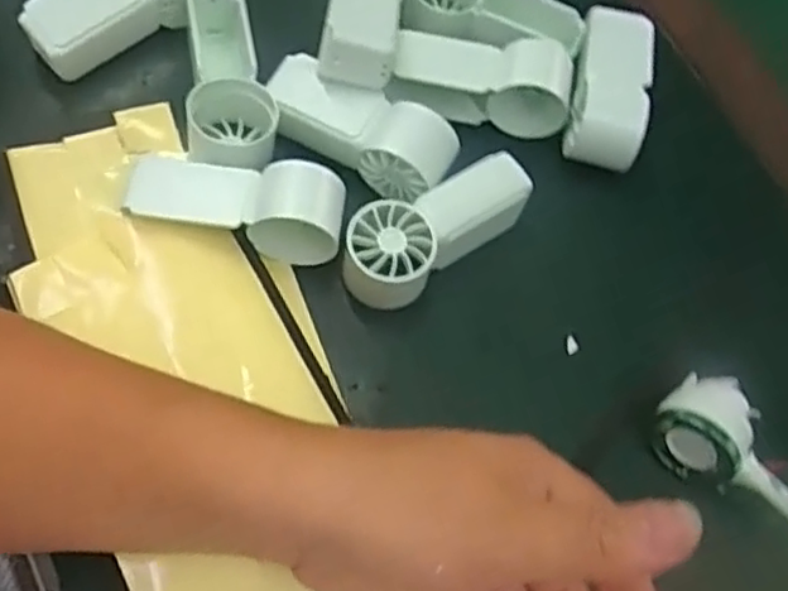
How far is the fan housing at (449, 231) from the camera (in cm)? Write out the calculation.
Endpoints: (345, 288), (514, 158)
True span ~ 9.8 cm
Span in pixels = sqrt((514 - 345)**2 + (288 - 158)**2) = 213 px
Focal length ~ 830 px
Depth = focal length * true span / span in pixels = 830 * 9.8 / 213 = 38.2 cm
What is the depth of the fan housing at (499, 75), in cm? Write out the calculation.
Endpoints: (393, 75), (571, 86)
True span ~ 8.9 cm
Span in pixels = sqrt((571 - 393)**2 + (86 - 75)**2) = 178 px
Depth = focal length * true span / span in pixels = 830 * 8.9 / 178 = 41.5 cm
